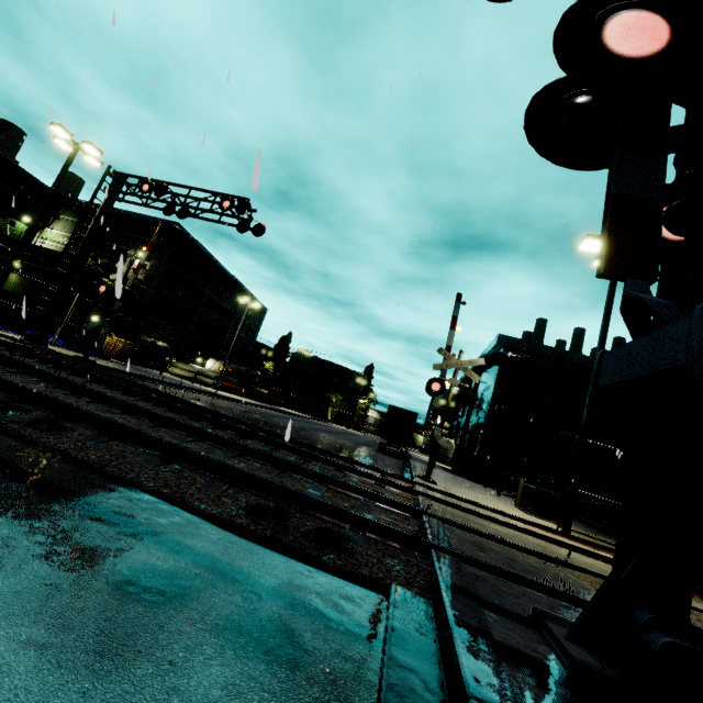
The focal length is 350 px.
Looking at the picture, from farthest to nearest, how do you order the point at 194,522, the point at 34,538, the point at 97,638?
the point at 194,522 > the point at 34,538 > the point at 97,638

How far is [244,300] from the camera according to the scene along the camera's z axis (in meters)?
37.0

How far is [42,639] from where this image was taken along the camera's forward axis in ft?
5.40

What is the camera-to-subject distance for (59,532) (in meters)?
2.55

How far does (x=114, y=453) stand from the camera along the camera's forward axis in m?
4.56

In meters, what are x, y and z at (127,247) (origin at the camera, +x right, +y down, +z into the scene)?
(-23.51, -10.92, 36.97)

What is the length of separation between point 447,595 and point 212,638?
191 centimetres

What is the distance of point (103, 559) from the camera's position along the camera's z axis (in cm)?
240

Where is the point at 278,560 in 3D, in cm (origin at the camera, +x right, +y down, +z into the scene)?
(-68, 193, 325)

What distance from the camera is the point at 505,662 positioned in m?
2.26

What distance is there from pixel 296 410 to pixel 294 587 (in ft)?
237

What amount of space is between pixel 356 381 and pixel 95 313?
2122 inches

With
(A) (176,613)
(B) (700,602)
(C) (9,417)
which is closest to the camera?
(A) (176,613)

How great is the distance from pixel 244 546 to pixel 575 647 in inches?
109

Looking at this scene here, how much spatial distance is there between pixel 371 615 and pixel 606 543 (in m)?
15.7

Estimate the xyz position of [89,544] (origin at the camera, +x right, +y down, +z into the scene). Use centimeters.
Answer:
(-188, 138, 252)

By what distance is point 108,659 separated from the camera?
1.66 meters

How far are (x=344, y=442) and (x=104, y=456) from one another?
70.2 feet

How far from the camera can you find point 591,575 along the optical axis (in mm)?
5695

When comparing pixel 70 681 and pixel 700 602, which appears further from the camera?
pixel 700 602

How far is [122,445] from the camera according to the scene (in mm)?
4898

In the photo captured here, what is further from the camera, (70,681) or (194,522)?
(194,522)

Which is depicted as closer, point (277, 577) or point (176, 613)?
point (176, 613)
